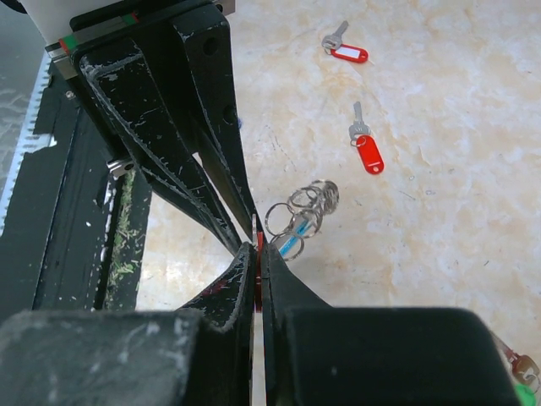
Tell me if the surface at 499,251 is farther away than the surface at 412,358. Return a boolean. true
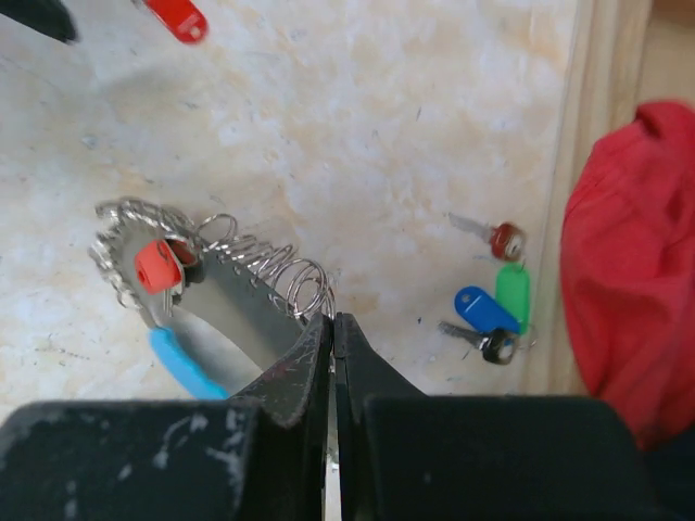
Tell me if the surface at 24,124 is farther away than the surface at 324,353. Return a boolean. true
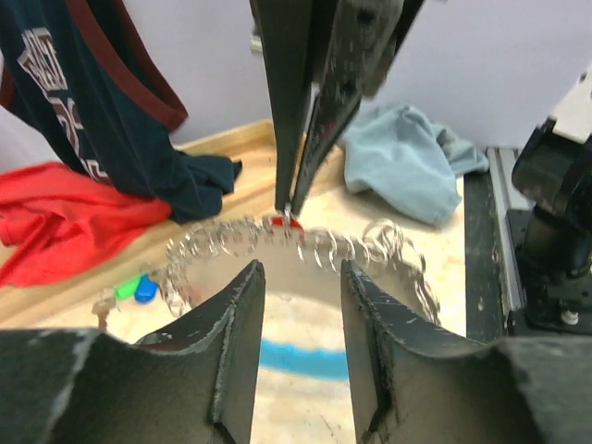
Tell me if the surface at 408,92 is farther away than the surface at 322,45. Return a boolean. true
